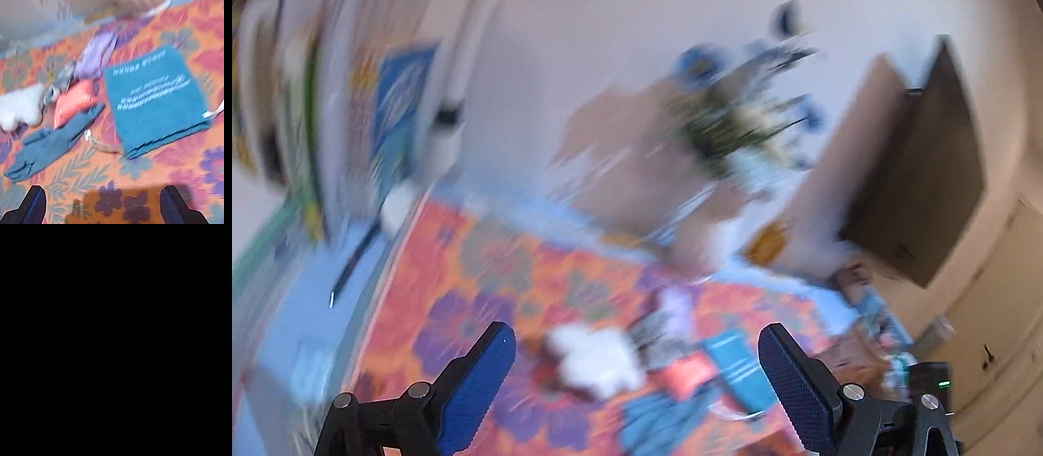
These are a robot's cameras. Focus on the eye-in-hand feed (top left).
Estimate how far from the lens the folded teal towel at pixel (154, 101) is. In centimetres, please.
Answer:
22.0 centimetres.
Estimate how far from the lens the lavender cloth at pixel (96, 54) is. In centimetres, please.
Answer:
29.0 centimetres.
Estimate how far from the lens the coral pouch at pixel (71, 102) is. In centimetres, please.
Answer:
25.6 centimetres.
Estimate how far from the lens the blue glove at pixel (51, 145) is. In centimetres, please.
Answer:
25.9 centimetres.
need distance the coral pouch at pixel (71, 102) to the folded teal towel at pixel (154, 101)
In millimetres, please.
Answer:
96 millimetres.
